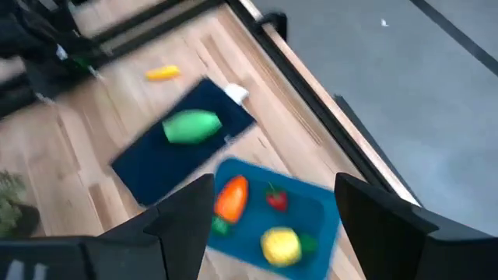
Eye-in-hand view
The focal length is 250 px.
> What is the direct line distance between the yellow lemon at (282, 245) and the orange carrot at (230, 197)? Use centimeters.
10.0
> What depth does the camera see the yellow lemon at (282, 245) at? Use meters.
0.340
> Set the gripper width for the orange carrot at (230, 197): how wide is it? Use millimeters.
44
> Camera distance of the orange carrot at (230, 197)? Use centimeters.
38.0
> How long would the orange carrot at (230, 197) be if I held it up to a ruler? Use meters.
0.071
